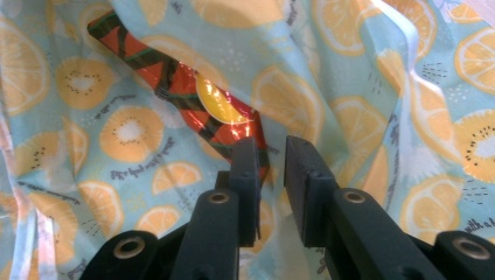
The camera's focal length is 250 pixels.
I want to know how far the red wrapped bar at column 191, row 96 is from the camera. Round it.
0.14 m
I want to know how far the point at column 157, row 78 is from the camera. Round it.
0.14 m
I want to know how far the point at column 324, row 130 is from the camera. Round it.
0.11 m
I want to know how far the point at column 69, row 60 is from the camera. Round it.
0.20 m
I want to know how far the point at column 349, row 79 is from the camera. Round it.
0.11 m
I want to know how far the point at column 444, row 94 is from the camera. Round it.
0.18 m
